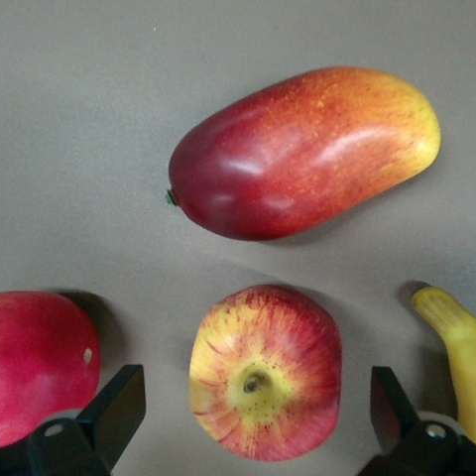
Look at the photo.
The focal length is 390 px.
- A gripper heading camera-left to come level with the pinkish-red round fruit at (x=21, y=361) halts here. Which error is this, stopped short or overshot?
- stopped short
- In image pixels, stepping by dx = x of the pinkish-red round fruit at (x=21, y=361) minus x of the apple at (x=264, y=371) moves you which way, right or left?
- left
